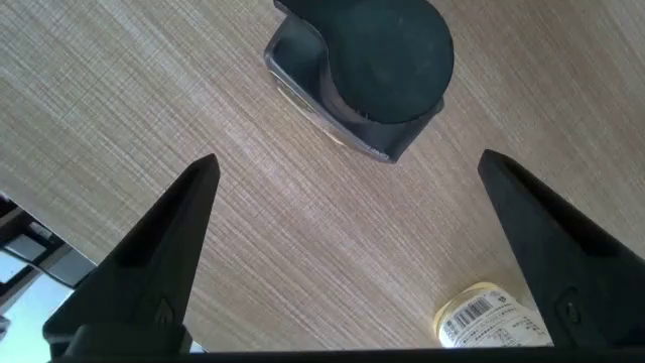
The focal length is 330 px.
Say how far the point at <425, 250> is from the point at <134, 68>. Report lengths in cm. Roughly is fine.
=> 22 cm
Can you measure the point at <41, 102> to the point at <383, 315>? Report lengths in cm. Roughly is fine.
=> 25 cm
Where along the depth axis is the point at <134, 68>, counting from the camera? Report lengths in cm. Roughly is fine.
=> 19 cm
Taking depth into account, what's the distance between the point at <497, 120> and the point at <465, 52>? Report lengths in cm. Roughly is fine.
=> 5 cm
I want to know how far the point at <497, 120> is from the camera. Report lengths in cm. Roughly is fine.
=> 22 cm
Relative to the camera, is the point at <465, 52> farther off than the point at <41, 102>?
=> yes
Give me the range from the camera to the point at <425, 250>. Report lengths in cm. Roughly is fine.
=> 23 cm
